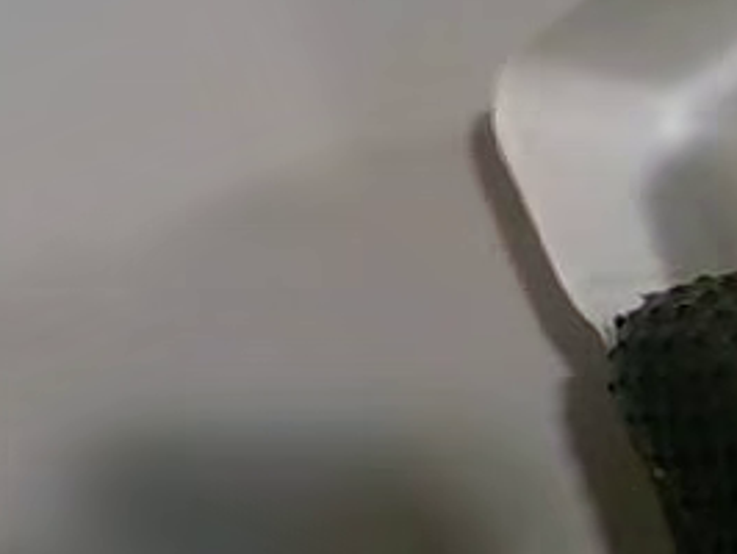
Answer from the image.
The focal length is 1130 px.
The surface at [466, 458] — depth?
101 mm
The surface at [211, 364] — depth?
99 mm
The surface at [1, 436] — depth?
92 mm
The surface at [339, 433] — depth?
99 mm
The surface at [436, 73] — depth?
117 mm
The surface at [167, 367] — depth?
98 mm
What's the range from the camera to the surface at [206, 29]?
112 mm
